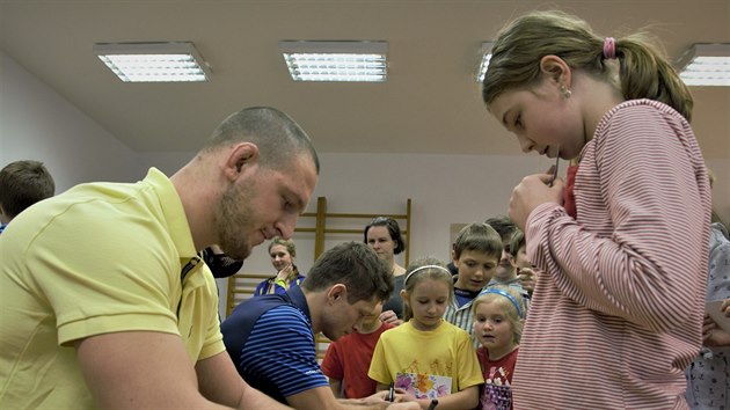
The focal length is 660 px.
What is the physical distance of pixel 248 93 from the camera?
5.85 meters

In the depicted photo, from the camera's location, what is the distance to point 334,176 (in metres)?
7.39

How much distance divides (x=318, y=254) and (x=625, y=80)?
613cm

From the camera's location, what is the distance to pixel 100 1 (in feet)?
14.3

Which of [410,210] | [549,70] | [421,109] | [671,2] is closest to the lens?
[549,70]

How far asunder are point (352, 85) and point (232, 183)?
14.9 ft

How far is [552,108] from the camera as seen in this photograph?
3.66ft

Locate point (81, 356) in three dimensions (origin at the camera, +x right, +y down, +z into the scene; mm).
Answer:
(-366, 195, 848)

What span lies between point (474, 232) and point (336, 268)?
1165mm

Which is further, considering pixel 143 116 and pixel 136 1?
pixel 143 116

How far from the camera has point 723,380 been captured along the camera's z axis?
2125mm

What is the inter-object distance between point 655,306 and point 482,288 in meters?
2.20

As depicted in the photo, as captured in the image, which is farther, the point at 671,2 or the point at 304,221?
the point at 304,221

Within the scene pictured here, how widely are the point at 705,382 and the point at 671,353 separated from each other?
55.1 inches

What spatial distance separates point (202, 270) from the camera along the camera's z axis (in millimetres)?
1142

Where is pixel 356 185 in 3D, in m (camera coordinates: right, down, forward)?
(-0.10, -0.21, 7.36)

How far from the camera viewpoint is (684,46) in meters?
4.68

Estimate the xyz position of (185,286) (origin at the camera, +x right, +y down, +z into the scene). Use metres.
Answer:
(-0.30, 0.14, 1.09)

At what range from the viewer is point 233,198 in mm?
1160

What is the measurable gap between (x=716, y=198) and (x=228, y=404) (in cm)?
678

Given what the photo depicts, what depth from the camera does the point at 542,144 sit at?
115 centimetres

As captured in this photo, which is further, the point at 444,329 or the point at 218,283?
the point at 218,283

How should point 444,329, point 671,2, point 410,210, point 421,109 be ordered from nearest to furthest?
point 444,329, point 671,2, point 421,109, point 410,210
